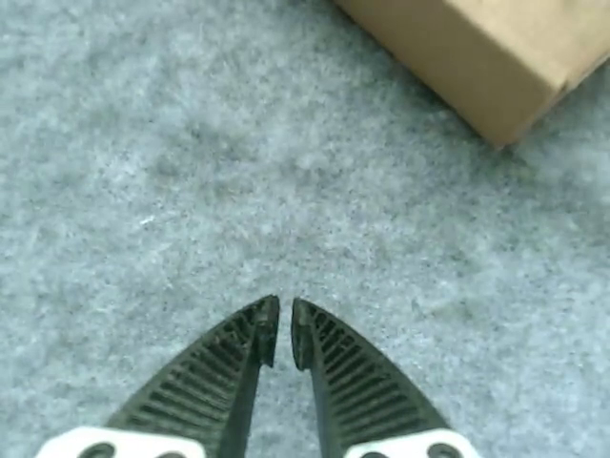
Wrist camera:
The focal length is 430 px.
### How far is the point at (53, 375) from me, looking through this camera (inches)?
It's 5.5 in away.

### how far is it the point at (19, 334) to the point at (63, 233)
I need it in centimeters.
Somewhere around 3.6 cm.

